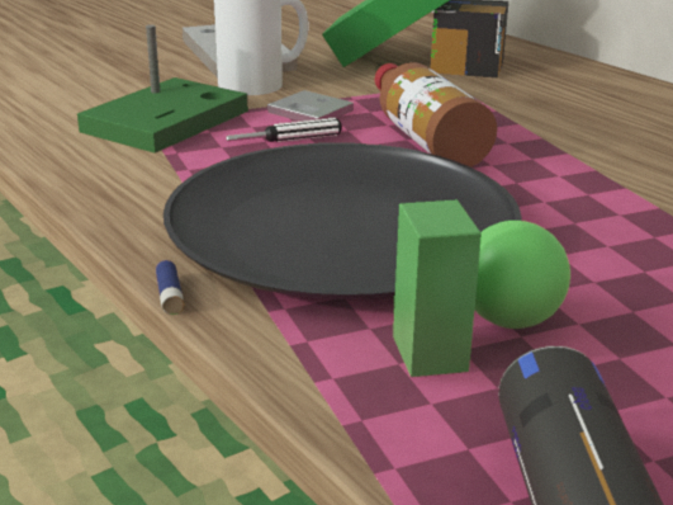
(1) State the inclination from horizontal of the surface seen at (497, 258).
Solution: 50°
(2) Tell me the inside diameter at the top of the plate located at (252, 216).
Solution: 26 centimeters
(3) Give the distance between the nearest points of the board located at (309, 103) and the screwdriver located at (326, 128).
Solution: 2 centimeters
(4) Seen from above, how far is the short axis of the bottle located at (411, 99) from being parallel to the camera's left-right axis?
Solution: 20°
